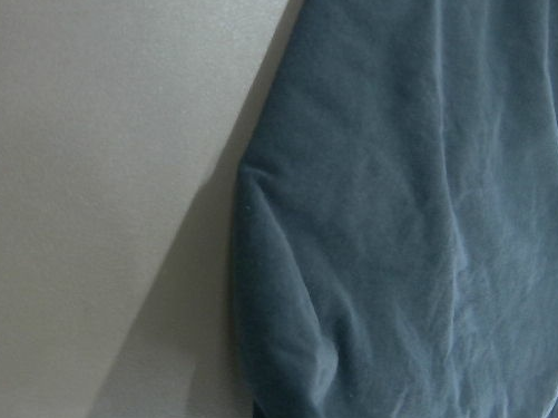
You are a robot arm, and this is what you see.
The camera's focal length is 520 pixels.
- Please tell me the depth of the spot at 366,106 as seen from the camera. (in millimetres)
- 200 millimetres.
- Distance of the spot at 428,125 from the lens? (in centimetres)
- 21.7 centimetres.
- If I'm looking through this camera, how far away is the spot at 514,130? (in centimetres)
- 28.4 centimetres.
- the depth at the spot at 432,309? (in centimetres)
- 23.8 centimetres.
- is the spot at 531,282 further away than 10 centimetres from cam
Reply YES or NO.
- YES.
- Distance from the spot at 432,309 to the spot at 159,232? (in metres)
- 0.139 metres.
